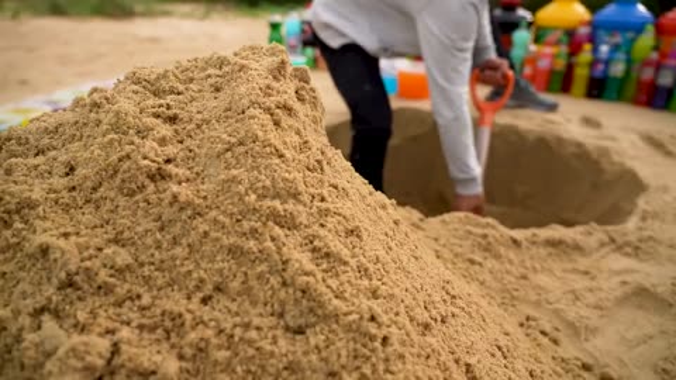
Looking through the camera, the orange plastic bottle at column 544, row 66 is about 338.4 cm away.
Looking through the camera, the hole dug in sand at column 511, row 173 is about 274.1 cm away.
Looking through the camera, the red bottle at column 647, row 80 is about 314.8 cm away.
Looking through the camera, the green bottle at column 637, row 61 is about 318.2 cm away.
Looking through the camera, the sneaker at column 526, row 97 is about 302.4 cm away.
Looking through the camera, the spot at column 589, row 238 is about 215.0 cm away.
